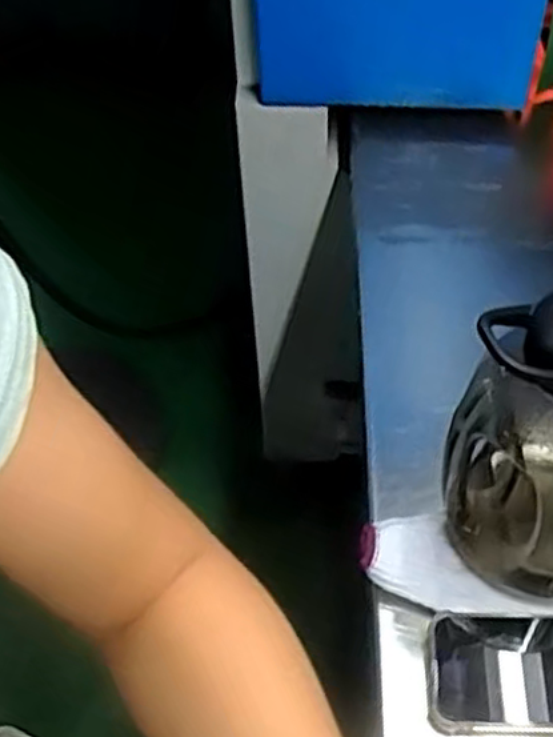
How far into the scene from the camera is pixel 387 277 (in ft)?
2.32

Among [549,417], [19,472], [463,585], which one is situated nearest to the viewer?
[19,472]

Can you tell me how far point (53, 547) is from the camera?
0.30 meters

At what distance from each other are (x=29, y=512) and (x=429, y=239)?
1.623 ft

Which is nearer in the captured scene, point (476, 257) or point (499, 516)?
point (499, 516)

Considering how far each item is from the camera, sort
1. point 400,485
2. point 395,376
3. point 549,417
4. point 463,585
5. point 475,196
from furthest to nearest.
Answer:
point 475,196
point 395,376
point 400,485
point 463,585
point 549,417

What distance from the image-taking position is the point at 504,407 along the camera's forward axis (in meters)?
0.46

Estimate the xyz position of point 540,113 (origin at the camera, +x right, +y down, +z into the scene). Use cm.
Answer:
(24.0, -22.8, 80.1)

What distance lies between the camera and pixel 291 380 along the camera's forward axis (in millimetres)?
1076

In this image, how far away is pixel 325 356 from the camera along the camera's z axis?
1011mm

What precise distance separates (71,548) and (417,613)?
0.916ft

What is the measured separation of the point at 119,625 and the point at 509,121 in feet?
2.12

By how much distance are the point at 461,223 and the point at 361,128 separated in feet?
0.41

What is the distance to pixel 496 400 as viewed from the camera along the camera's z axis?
46.0cm

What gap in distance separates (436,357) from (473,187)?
0.583ft

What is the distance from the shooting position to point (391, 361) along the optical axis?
0.66 metres

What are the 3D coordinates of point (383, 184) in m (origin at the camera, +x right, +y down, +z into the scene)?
(0.091, -0.152, 0.749)

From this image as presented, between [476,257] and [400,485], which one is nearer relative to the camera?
[400,485]

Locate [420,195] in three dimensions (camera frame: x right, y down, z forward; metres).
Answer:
(0.122, -0.144, 0.745)

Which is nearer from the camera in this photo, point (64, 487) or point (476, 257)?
point (64, 487)

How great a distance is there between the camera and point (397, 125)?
777 millimetres

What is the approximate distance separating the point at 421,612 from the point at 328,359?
1.714 ft

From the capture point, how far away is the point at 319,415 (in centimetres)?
108.0
